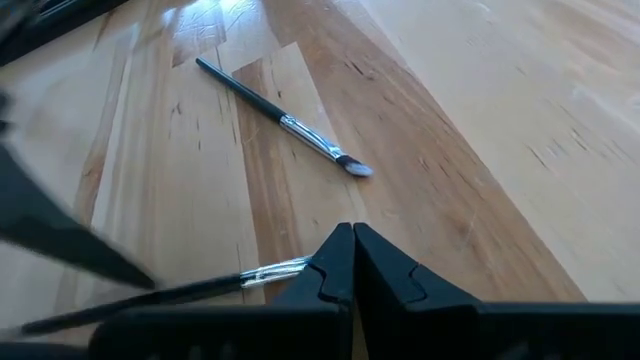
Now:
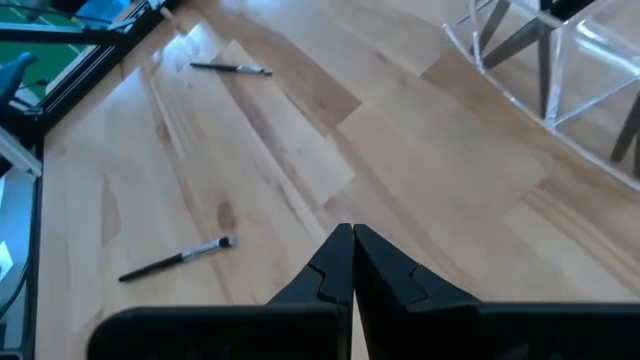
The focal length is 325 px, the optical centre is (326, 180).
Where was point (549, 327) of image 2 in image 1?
on the gripper
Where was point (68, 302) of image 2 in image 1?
out of view
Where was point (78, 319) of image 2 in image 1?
out of view
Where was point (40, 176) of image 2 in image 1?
out of view
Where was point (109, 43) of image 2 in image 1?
out of view
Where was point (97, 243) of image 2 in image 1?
out of view
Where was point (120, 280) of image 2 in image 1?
out of view
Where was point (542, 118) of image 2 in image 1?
out of view
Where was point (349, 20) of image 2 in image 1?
out of view
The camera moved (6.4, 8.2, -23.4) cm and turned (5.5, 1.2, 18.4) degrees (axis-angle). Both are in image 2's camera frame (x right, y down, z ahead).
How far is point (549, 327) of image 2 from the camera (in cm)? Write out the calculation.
Match in image 1: it moves with the camera, so can't triangulate
Estimated depth ≈ 3.5 cm
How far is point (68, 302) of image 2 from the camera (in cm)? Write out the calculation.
Match in image 1: out of view, so can't triangulate
Estimated depth ≈ 33.4 cm
